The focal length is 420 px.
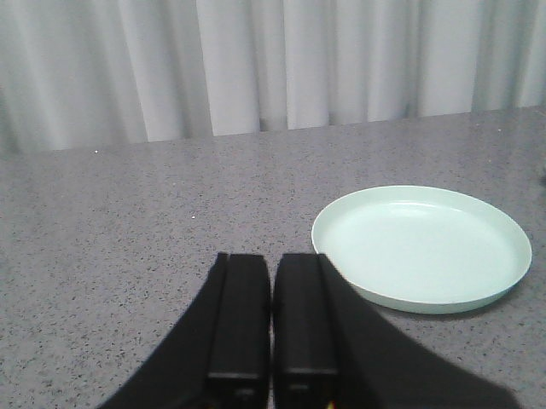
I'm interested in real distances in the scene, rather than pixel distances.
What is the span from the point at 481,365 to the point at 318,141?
43.5 centimetres

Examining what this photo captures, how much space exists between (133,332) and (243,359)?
287 mm

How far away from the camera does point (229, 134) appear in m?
0.734

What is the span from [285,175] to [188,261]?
204mm

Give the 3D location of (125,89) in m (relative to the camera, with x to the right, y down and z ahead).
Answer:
(-0.251, -0.163, 0.714)

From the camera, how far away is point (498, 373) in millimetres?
269

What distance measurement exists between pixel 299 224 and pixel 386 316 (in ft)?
0.498

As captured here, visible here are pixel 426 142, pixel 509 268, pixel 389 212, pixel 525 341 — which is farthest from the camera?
pixel 426 142

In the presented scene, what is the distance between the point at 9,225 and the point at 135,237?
0.573 feet

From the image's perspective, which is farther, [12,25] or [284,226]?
[12,25]

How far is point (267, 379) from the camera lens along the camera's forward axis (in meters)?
0.073

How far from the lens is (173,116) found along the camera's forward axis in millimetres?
732

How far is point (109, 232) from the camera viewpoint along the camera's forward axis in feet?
1.544

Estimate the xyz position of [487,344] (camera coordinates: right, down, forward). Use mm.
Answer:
(147, 109, 289)

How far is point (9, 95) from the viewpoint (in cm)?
71.0

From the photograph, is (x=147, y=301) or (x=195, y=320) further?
(x=147, y=301)

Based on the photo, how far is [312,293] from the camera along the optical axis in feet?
0.317

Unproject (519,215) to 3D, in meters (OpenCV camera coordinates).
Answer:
(0.249, 0.030, 0.427)

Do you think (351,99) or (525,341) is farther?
(351,99)

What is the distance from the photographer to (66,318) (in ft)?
1.150

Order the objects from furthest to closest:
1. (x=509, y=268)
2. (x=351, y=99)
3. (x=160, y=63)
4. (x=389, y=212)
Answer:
(x=351, y=99), (x=160, y=63), (x=389, y=212), (x=509, y=268)

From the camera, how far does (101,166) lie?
0.650 m

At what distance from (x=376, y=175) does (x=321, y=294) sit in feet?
1.507
